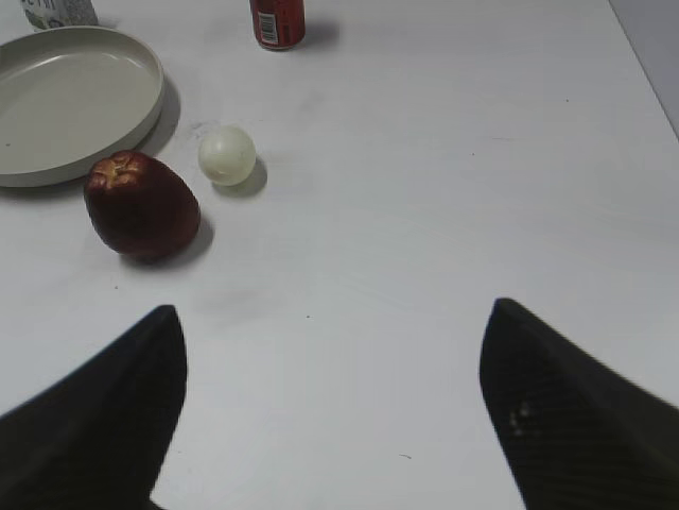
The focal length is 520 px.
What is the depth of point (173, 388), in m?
0.112
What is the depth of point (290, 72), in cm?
52.9
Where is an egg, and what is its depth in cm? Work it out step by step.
Position in the image: (227, 155)
Edge pixels: (206, 135), (248, 177)
Apparent size = sqrt((248 - 206)**2 + (177 - 135)**2) = 59 px
True size ~ 4.6 cm
Depth = focal length * true size / apparent size = 520 * 4.6 / 59 = 40.5 cm
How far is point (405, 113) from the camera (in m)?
0.485
